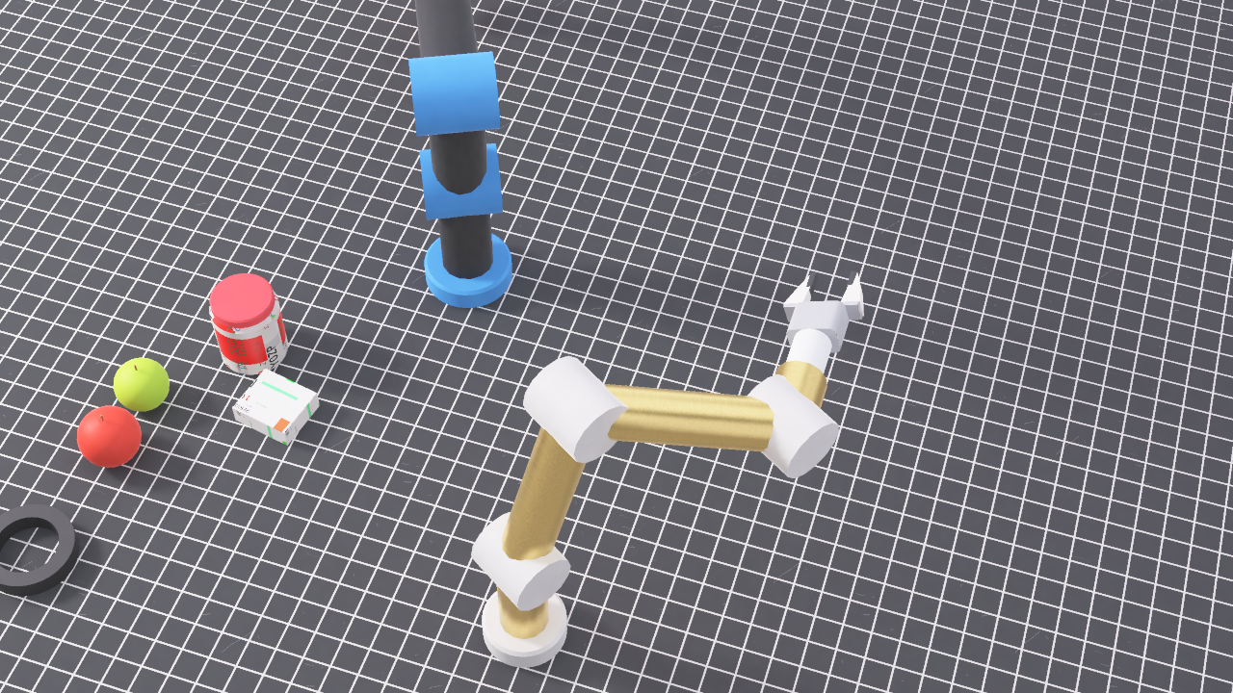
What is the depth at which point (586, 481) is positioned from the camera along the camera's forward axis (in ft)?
7.005

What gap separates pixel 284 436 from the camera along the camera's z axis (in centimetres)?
214.5

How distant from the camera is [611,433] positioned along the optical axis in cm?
173.0

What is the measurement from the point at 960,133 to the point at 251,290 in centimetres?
104.6

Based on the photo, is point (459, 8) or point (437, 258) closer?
point (459, 8)

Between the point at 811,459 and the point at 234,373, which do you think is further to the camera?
the point at 234,373

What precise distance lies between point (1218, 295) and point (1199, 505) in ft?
1.136

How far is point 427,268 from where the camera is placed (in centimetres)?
229.5

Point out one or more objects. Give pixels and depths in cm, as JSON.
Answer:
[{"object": "box", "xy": [275, 406], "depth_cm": 216.3}]

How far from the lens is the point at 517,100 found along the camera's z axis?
253.5 centimetres

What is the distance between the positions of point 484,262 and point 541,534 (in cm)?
56.1

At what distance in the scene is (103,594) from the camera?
79.98 inches

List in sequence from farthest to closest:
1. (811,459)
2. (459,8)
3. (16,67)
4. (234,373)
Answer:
1. (16,67)
2. (234,373)
3. (459,8)
4. (811,459)

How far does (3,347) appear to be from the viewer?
224.8 cm

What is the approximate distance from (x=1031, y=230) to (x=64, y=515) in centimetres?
133.3

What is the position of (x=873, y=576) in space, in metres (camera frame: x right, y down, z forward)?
(0.307, 0.275, 2.060)

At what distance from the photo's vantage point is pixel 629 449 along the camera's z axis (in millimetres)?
2165

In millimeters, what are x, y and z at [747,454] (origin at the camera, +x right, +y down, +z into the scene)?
(164, 136, 2162)
